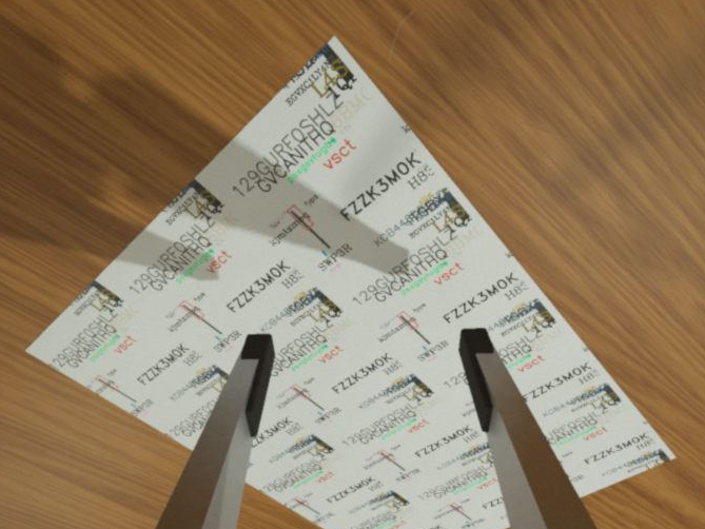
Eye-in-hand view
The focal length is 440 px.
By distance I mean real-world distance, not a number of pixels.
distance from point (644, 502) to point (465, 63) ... 30 cm
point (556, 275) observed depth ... 19 cm
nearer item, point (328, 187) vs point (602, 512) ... Point (328, 187)
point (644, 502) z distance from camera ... 28 cm
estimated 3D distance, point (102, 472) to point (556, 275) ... 28 cm
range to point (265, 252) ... 19 cm
